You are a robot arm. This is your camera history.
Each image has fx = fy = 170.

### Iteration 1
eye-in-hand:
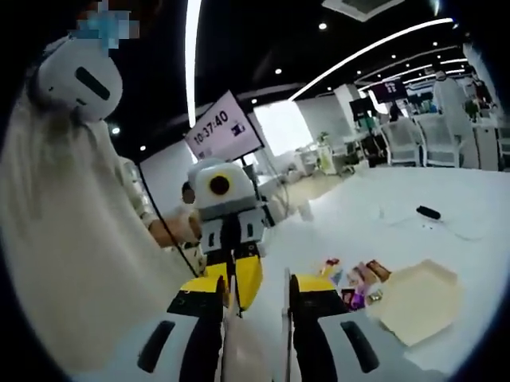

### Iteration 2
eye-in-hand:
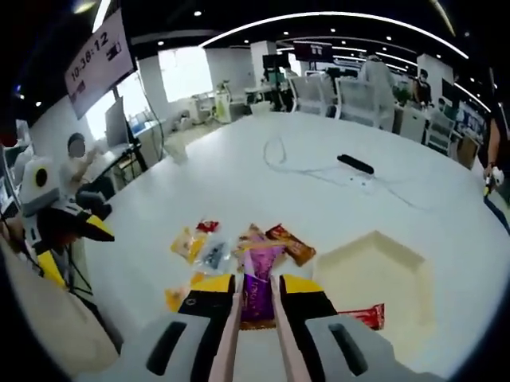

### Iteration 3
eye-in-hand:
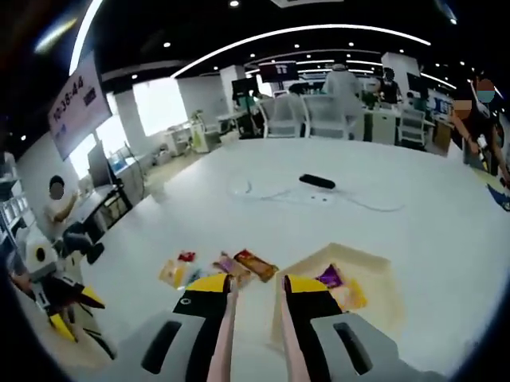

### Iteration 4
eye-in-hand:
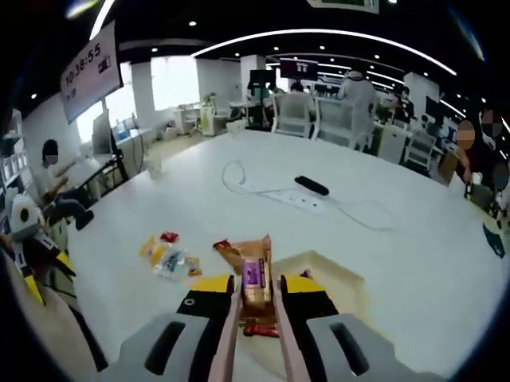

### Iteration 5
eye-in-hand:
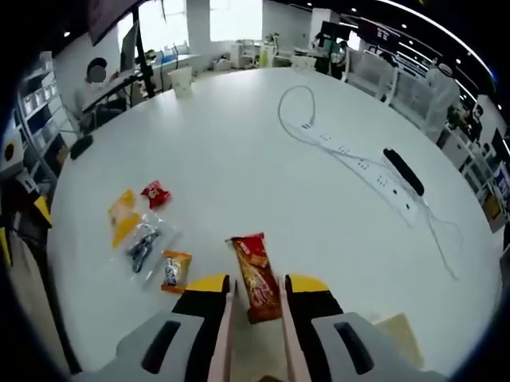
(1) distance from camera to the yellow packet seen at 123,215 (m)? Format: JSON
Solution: {"value_m": 0.15}
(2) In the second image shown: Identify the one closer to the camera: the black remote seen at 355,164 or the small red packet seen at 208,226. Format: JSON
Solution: {"value": "small red packet"}
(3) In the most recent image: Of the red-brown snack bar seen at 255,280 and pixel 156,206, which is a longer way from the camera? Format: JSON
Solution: {"value": "pixel 156,206"}
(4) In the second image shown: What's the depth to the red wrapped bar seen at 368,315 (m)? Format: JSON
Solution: {"value_m": 0.14}
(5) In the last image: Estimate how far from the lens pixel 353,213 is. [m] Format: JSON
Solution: {"value_m": 0.18}
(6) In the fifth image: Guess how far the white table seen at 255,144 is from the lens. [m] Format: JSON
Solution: {"value_m": 0.25}
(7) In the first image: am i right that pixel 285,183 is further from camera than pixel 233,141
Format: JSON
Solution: {"value": true}
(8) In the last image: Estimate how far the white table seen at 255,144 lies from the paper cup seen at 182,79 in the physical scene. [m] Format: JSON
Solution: {"value_m": 0.35}
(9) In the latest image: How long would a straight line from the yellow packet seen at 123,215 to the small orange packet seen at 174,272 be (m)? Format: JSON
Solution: {"value_m": 0.09}
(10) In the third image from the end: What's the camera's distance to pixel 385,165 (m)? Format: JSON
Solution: {"value_m": 0.52}
